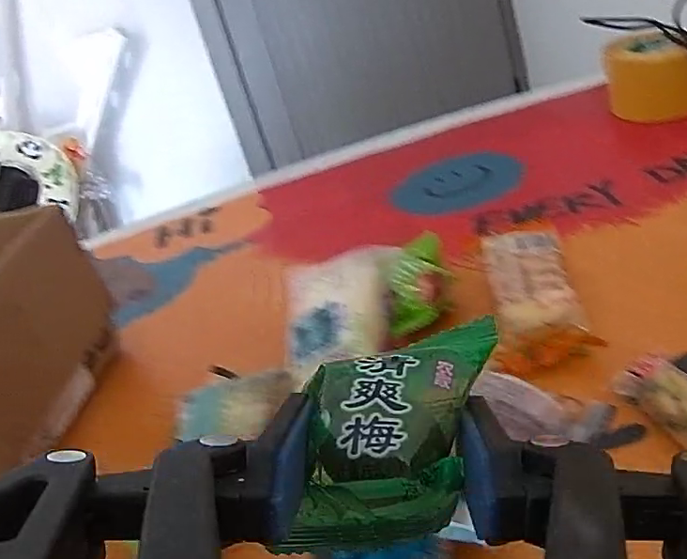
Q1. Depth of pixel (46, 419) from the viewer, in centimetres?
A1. Approximately 34.1cm

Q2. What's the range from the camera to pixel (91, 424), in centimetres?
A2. Approximately 36.8cm

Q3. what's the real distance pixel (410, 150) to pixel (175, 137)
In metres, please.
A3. Approximately 1.558m

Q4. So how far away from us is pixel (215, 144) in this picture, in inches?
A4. Approximately 79.5in

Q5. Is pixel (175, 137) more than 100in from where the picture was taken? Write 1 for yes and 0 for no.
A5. 0

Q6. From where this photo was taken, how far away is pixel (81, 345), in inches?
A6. Approximately 14.7in

